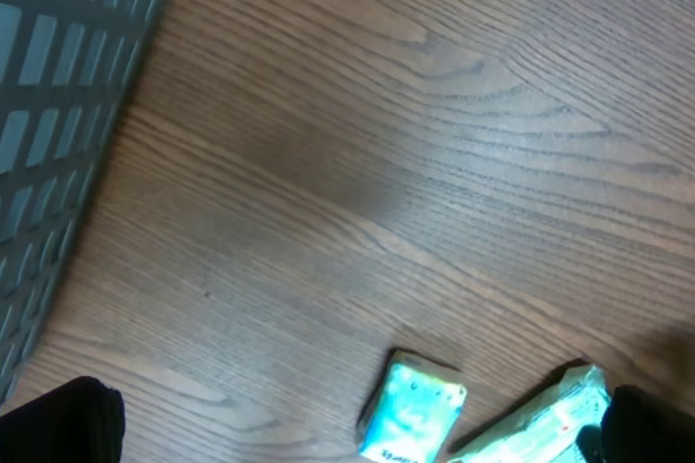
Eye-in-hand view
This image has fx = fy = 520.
what's the in-plane offset to the grey basket at (2,26) from the tool tip's line
Round it.
left 11 centimetres and up 6 centimetres
Suppose you drive the end effector forward by 5 centimetres. Would you still come up short of the grey basket at (2,26)? Reply YES or NO.
YES
